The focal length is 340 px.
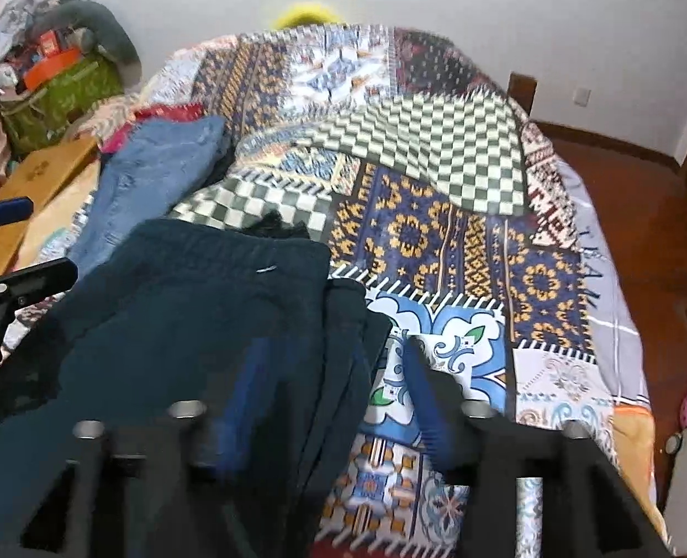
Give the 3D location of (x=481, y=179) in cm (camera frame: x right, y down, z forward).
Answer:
(16.8, -11.8, 37.6)

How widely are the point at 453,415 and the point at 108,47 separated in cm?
183.6

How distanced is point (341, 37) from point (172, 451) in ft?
2.437

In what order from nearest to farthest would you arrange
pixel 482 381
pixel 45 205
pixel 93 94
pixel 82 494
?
pixel 82 494, pixel 482 381, pixel 45 205, pixel 93 94

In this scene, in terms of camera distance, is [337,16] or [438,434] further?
[337,16]

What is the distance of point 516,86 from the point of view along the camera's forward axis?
0.683 metres

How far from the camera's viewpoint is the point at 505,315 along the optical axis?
0.945 feet

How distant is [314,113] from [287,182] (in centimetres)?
25.4

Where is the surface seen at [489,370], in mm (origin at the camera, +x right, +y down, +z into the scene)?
(118, 75, 253)

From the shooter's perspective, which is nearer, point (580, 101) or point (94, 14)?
point (94, 14)

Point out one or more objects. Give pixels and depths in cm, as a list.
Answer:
- bedspread [450,238]: 33.8 cm

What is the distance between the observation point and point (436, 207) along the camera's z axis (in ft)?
1.124

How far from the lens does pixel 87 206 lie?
1.489 feet

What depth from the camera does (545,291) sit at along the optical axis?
31.3 cm

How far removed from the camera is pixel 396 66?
496 mm

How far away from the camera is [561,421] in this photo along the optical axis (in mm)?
209

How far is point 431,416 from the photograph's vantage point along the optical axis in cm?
8.1

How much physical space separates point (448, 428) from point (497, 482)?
0.020 meters
